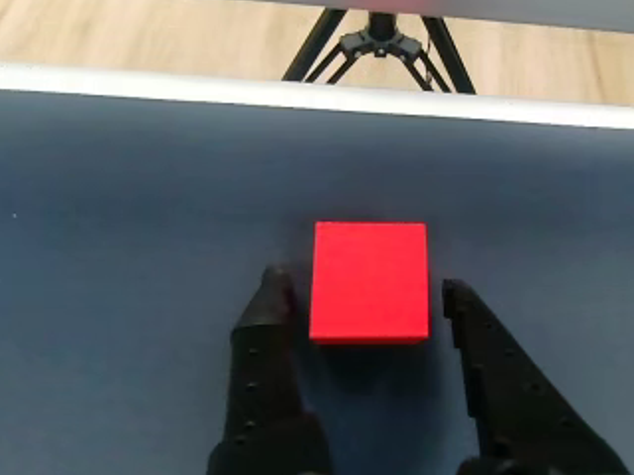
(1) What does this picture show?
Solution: A red cube sits on a dark blue surface between two black gripper fingers, with the legs of a black stand visible on a wood-look floor beyond.
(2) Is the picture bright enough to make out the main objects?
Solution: Yes, the lighting is bright enough to see them clearly.
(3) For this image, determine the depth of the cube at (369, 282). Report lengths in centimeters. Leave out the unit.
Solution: 13.6
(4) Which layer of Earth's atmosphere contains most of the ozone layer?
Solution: The stratosphere
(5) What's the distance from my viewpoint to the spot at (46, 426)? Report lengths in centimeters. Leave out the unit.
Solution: 17.0
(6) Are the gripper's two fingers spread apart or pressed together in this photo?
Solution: Spread apart
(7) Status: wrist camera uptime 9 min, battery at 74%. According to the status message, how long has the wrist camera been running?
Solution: 9 min
